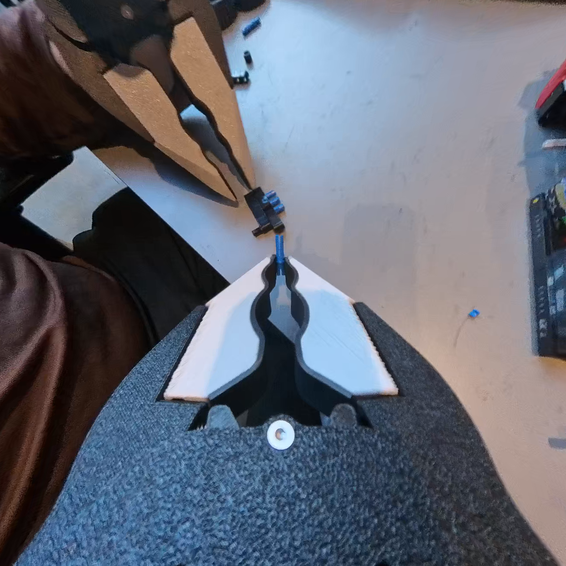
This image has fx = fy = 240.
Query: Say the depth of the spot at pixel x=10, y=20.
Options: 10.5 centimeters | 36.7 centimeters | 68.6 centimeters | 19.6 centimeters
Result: 19.6 centimeters
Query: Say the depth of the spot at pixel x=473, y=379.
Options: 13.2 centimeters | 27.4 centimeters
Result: 13.2 centimeters
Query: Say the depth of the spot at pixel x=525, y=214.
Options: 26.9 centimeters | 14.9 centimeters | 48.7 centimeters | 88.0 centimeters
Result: 14.9 centimeters
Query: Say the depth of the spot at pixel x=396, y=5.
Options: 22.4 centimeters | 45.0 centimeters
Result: 22.4 centimeters
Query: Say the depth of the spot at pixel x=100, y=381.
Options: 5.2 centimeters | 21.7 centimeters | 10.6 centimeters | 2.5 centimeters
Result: 21.7 centimeters
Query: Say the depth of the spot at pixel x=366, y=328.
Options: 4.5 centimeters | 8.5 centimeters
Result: 8.5 centimeters
